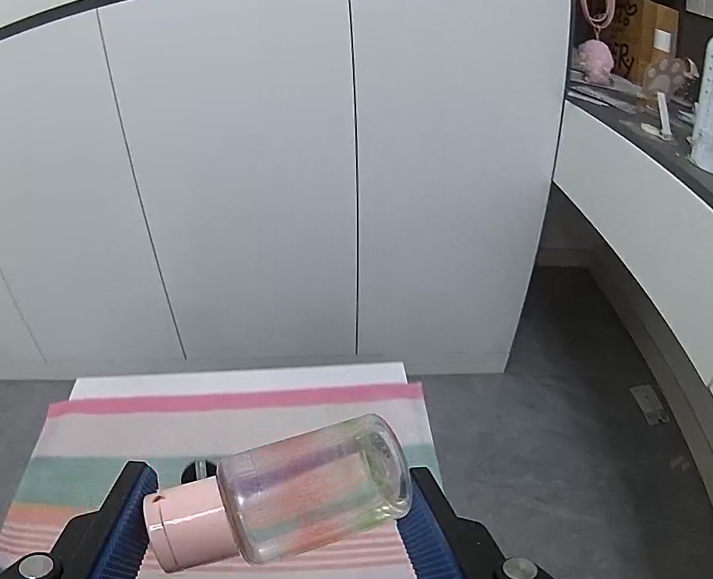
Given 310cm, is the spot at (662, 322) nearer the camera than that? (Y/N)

Y

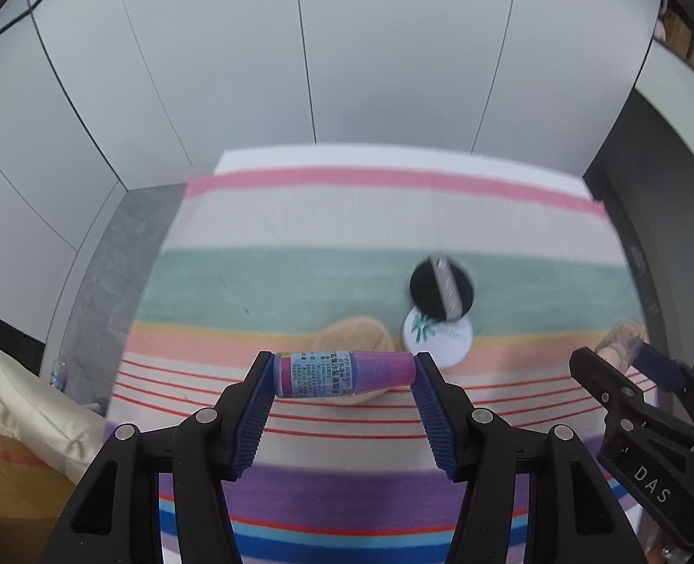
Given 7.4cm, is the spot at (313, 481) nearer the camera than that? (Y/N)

N

